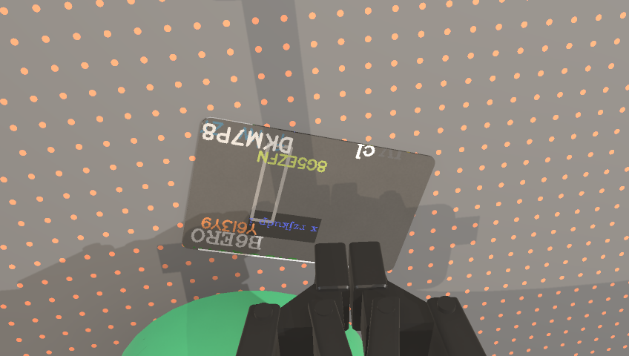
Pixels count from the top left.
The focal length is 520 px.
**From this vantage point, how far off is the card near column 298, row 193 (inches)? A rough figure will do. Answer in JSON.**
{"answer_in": 8}

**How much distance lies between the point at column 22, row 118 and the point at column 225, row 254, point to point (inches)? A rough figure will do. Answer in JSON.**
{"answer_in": 3}

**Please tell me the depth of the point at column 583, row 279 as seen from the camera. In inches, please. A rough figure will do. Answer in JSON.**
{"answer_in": 9}

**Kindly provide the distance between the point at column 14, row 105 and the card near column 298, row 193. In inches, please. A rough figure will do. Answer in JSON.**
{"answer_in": 4}

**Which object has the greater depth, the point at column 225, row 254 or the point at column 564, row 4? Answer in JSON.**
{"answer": "point at column 225, row 254"}

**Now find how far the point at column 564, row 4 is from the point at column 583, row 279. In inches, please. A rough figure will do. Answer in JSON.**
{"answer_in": 5}

